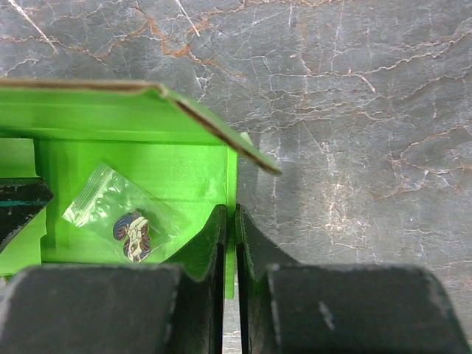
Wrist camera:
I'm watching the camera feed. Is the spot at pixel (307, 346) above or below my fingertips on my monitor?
below
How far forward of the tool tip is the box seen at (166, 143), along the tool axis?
35 millimetres
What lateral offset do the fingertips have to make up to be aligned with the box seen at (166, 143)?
35 millimetres to the left
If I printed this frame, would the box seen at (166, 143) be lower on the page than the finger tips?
no
